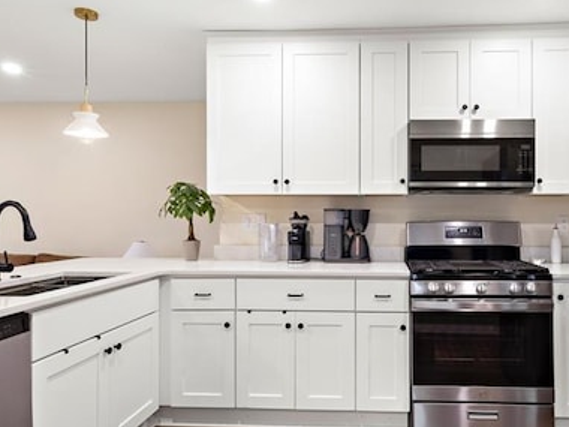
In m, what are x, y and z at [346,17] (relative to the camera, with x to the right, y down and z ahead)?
(0.39, -1.20, 3.00)

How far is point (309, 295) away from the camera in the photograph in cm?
286

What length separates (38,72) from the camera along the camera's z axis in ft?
14.5

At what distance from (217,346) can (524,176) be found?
6.95 ft

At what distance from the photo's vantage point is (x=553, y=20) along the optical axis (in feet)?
9.34

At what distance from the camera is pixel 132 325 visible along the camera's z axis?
2689 mm

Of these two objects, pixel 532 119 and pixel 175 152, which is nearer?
pixel 532 119

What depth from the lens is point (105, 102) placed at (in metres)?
5.15

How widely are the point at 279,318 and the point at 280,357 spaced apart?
0.74 feet

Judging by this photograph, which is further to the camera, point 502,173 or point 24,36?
point 24,36

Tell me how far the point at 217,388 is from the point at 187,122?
2862 mm

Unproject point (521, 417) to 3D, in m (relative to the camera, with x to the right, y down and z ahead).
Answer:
(1.29, 1.11, 2.52)

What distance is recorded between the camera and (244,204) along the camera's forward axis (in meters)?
3.78

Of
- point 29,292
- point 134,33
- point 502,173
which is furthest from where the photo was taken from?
point 134,33

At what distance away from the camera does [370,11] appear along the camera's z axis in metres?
2.88

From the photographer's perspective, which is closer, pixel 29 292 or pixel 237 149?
pixel 29 292

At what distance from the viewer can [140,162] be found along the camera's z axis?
5.12 metres

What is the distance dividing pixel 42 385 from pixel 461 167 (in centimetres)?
240

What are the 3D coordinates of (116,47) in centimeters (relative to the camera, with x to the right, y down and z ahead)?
(-117, -118, 375)

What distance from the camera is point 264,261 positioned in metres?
3.48

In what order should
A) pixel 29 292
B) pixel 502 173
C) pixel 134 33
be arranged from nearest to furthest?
pixel 29 292
pixel 502 173
pixel 134 33

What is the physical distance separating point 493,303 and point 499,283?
4.4 inches

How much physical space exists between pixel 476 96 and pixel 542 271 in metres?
1.18
